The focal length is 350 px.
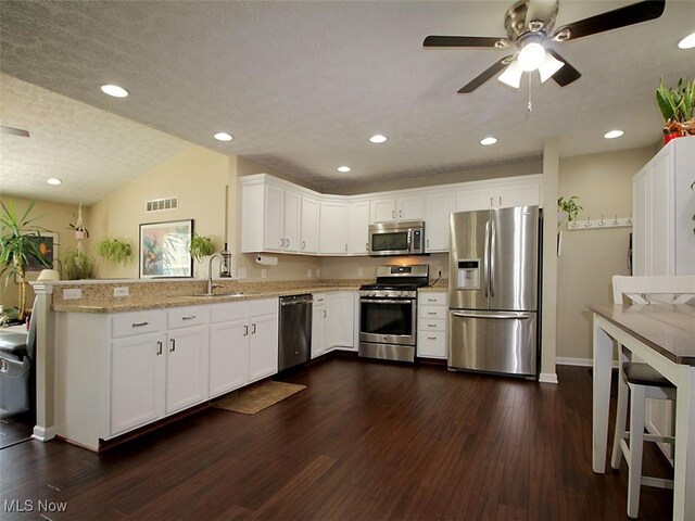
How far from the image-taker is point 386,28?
1.97m

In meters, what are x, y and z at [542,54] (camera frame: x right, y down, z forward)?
(0.96, -1.02, 1.73)

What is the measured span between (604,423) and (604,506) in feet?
1.36

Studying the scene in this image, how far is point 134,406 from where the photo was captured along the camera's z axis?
7.73 ft

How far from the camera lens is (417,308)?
447 centimetres

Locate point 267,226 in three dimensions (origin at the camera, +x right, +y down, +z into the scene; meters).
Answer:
(-0.97, -0.41, 4.23)

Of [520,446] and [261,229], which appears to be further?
[261,229]

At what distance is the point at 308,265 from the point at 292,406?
284cm

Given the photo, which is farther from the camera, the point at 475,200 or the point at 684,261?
the point at 475,200

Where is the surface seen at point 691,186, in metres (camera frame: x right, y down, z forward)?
(2.09, -0.45, 2.12)

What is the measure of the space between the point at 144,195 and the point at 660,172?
22.7 ft

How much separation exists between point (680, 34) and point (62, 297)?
4.26 m

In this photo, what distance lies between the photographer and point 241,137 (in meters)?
3.66

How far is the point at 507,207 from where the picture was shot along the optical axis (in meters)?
3.93

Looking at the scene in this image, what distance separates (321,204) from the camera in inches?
204

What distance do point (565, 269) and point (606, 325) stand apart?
2946 millimetres

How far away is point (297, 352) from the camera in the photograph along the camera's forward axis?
405cm

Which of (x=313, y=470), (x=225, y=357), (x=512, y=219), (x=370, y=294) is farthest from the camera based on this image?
(x=370, y=294)

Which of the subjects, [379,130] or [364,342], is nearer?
[379,130]

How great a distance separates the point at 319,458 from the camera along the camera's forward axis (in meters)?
2.16

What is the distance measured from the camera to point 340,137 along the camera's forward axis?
3682 millimetres

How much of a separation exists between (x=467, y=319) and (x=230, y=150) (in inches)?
133

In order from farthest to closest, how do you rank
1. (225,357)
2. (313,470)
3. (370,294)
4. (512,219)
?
1. (370,294)
2. (512,219)
3. (225,357)
4. (313,470)
